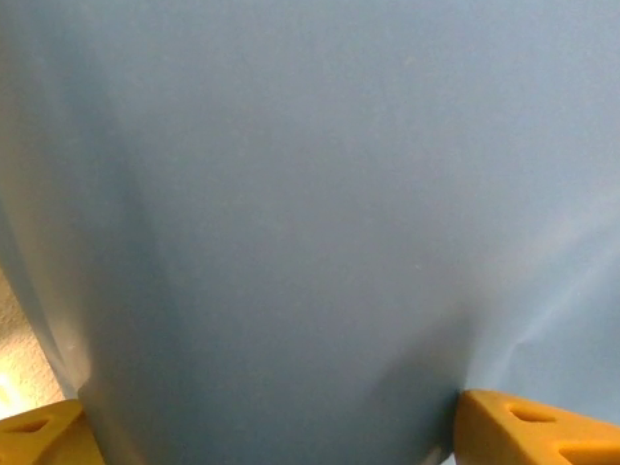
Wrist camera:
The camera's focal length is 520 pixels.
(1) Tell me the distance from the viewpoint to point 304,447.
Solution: approximately 3.6 in
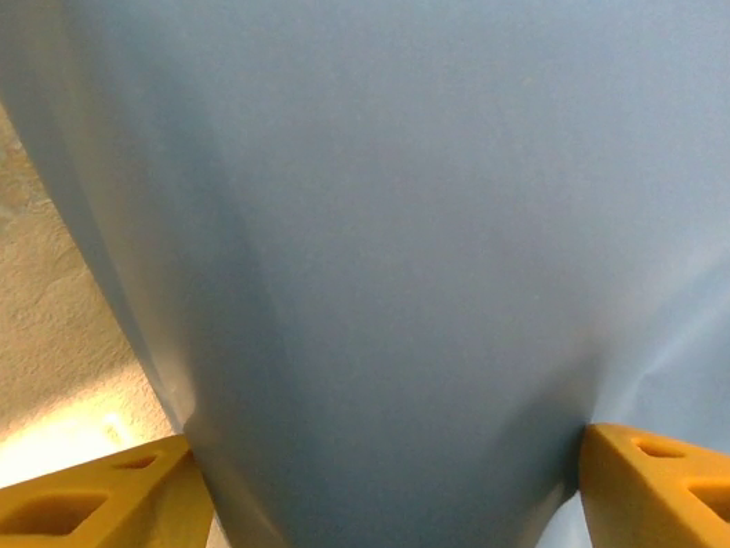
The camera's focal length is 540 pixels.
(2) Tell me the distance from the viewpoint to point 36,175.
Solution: approximately 3.8 in
